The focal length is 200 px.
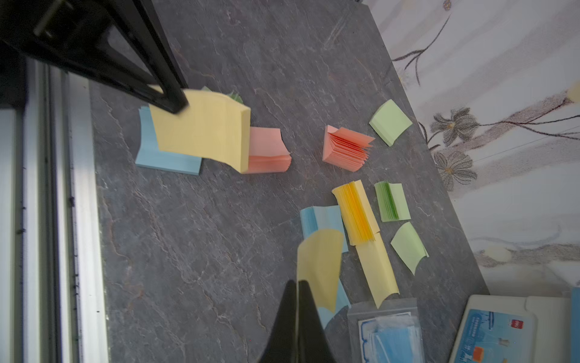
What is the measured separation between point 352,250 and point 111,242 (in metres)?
0.362

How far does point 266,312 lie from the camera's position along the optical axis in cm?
29.3

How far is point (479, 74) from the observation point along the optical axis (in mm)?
466

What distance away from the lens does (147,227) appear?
0.269m

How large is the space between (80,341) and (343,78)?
0.627 metres

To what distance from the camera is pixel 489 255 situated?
1.621ft

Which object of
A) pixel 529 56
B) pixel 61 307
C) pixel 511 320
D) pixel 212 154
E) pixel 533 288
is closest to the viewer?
pixel 212 154

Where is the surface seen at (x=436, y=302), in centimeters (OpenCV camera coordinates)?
(29.8, 24.9, 43.1)

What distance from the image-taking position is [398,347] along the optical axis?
0.349 metres

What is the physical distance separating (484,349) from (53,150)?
28.09 inches

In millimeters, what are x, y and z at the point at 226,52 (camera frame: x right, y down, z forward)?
(-140, -233, 412)

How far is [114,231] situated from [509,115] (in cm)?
73.4

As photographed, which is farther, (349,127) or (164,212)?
(349,127)

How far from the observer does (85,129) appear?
0.275m

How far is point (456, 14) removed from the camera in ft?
1.587

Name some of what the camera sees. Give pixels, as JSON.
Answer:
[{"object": "single yellow page", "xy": [320, 267]}]

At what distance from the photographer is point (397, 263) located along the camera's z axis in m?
0.421

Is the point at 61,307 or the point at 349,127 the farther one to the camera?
the point at 349,127
